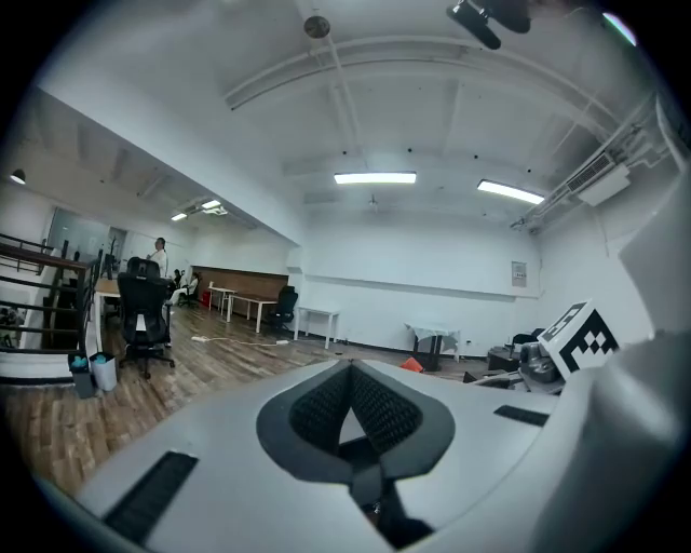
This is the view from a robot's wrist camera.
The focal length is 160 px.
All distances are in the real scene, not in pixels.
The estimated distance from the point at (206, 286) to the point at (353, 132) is twenty-three feet.
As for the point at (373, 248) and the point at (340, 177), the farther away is the point at (373, 248).
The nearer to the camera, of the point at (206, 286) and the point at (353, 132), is the point at (353, 132).
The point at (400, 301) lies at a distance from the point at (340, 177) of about nine feet.
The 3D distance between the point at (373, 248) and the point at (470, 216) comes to nine feet.
